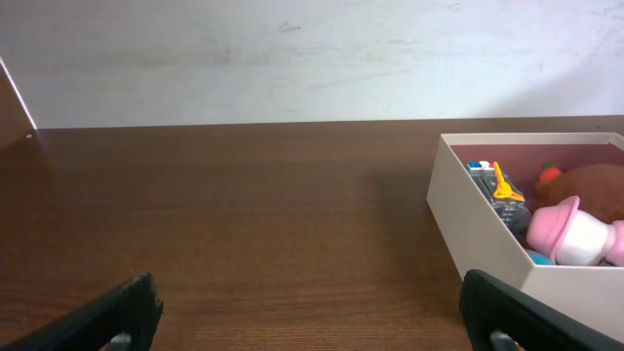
the pink duck toy horizontal side vs hand ... right
